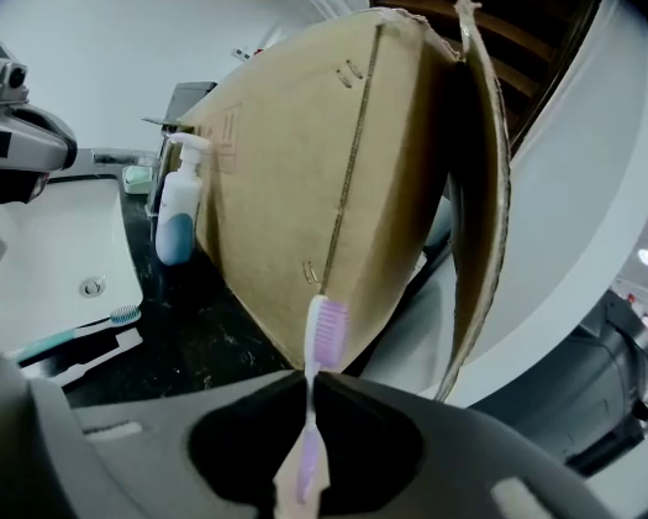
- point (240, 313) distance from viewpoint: 228 millimeters
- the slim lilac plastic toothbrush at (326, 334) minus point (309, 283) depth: -48 millimeters
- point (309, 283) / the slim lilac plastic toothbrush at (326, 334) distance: 54 millimeters
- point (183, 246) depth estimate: 205 millimeters
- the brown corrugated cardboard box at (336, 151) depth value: 95 millimeters
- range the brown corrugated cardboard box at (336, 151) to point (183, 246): 221 millimeters
